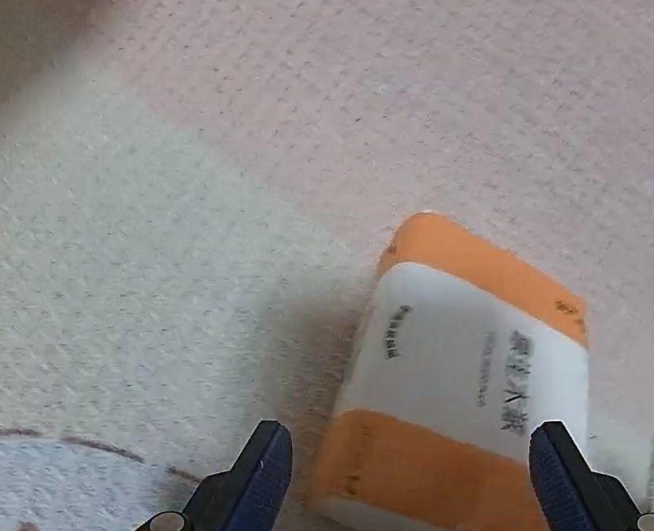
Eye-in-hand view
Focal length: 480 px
Operator: Could you estimate how far the point at (x=573, y=318) is from the camera, in m?
Robot: 0.165m or so.
Operator: Say the depth of the point at (x=550, y=309). Measure in m.
Robot: About 0.163m.
Operator: How far does the camera sit from the point at (x=612, y=198), in m?
Robot: I'd estimate 0.199m.
Operator: Give me the direct distance from the point at (x=545, y=348) to the point at (x=449, y=339). Measure in m.
Robot: roughly 0.038m
